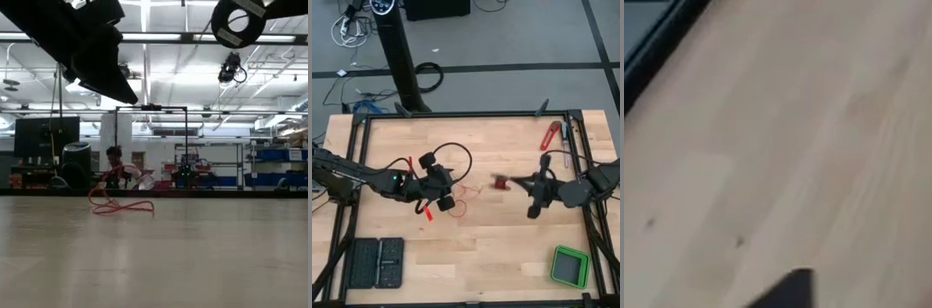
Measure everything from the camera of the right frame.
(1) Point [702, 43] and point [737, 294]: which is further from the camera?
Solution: Point [702, 43]
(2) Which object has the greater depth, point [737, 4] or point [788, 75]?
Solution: Point [737, 4]
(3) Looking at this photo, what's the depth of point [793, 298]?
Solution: 90mm
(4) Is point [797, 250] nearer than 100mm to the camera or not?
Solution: No
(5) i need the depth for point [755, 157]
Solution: 372mm
